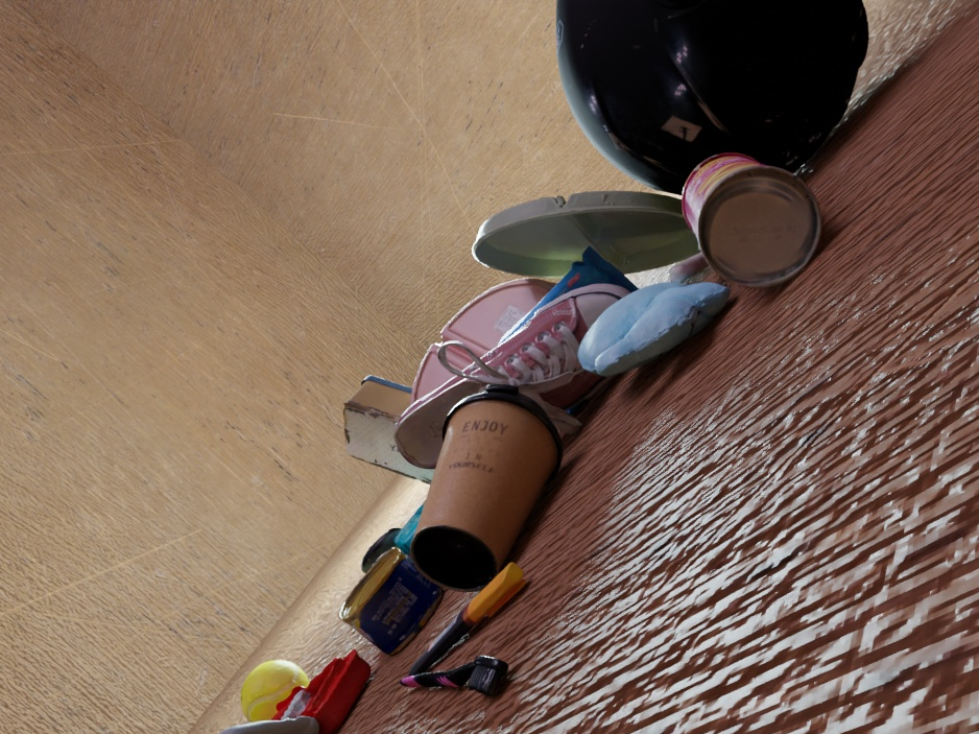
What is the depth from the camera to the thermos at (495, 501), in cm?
67.6
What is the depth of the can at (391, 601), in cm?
79.4
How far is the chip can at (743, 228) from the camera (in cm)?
63.7
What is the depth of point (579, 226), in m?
0.901
